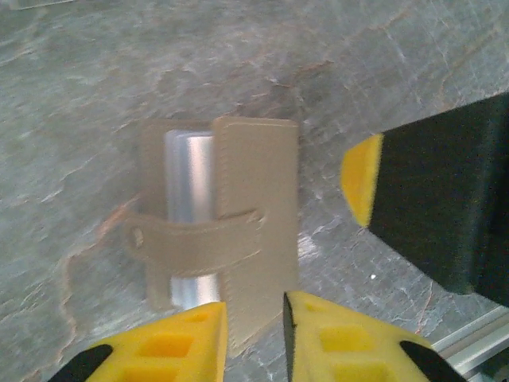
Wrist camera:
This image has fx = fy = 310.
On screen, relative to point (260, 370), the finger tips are higher.
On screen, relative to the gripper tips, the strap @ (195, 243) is higher.
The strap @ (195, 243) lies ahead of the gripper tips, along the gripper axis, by 3.2 centimetres.
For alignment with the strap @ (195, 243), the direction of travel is left.
